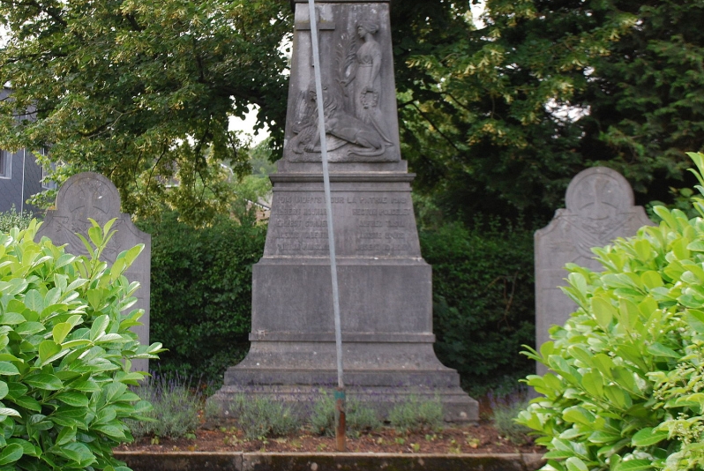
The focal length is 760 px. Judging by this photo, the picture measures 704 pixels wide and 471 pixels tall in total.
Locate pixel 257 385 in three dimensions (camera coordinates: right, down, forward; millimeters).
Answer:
(-897, 1419, 7220)

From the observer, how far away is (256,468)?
18.3ft

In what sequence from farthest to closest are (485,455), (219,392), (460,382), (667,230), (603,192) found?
(460,382) → (603,192) → (219,392) → (485,455) → (667,230)

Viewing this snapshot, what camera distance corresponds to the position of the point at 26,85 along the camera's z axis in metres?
11.8

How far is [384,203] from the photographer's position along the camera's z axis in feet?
25.4

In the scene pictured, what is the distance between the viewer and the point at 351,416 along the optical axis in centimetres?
660

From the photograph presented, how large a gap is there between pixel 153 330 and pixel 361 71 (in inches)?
172

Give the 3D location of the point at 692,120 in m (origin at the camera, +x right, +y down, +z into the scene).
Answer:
(4.47, -1.52, 10.26)

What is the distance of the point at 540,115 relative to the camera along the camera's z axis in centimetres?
1094

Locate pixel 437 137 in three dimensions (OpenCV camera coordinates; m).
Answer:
(1.52, -1.76, 13.69)

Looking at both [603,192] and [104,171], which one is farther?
[104,171]

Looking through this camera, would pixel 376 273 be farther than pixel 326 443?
Yes

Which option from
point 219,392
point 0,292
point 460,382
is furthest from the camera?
point 460,382

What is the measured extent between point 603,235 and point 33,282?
22.3ft

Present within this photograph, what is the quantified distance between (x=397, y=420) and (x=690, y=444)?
15.3 feet

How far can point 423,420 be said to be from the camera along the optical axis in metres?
6.74

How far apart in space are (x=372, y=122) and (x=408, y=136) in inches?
189

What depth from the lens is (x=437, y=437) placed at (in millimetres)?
6522

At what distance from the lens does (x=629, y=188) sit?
8501 millimetres

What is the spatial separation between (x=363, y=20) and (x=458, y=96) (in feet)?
9.58

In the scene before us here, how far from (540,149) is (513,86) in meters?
0.98

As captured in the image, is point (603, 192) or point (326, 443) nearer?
point (326, 443)

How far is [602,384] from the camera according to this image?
255cm
